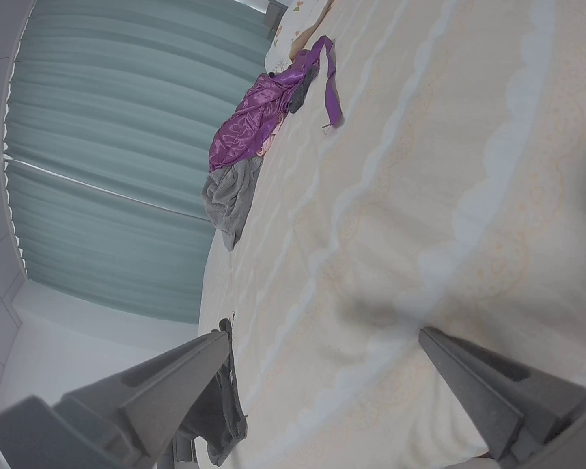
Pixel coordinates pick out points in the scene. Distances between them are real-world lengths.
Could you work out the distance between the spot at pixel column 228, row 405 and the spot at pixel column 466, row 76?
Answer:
43.7 centimeters
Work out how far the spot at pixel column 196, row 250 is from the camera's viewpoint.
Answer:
201.6 centimeters
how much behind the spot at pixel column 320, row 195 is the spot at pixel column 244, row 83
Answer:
115.7 centimeters
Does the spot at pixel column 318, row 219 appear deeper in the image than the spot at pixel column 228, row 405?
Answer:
No
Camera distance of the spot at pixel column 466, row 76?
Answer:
7.2 centimeters
